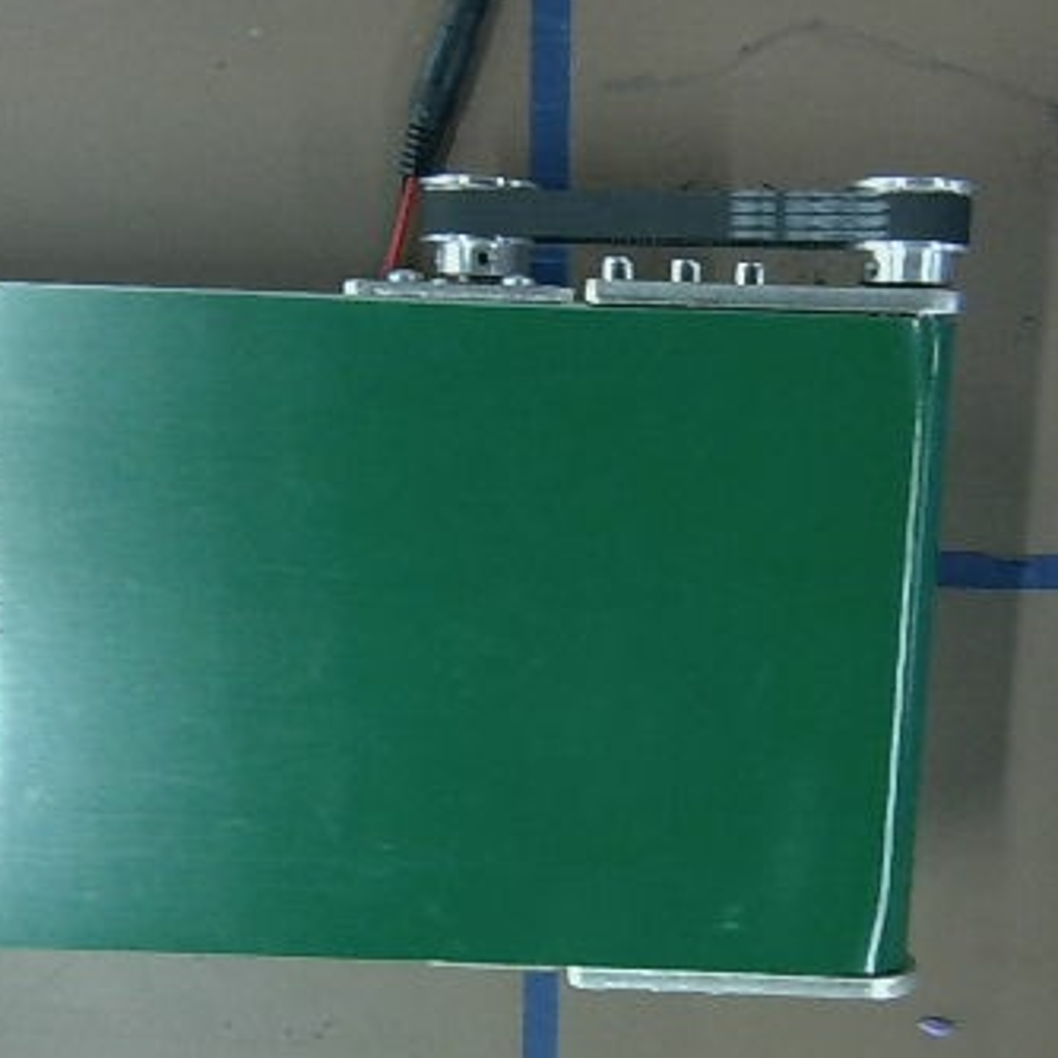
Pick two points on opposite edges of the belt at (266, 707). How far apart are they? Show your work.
Physical size ~ 14.8 cm
Opposite edges: (261, 952), (275, 297)
Size in pixels = sqrt((275 - 261)**2 + (952 - 297)**2) = 655 px
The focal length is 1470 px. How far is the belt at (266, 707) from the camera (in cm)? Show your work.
Distance from the camera = focal length * physical size / size in pixels = 1470 * 14.8 / 655 = 33.2 cm
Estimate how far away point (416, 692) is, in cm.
32.9
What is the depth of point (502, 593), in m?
0.32
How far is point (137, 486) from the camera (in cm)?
32.4
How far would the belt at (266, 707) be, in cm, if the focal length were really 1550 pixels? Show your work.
Distance from the camera = focal length * physical size / size in pixels = 1550 * 14.8 / 655 = 35.0 cm
